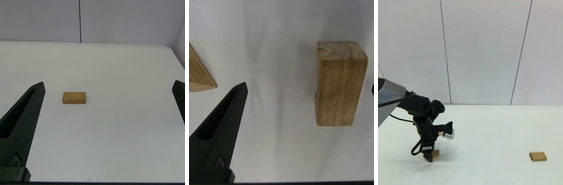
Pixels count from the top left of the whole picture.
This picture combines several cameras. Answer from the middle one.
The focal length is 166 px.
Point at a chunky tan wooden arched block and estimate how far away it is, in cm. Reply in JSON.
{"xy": [340, 82], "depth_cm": 10.8}
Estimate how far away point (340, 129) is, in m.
0.186
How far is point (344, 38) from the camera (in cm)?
12.2
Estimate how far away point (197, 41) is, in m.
0.127
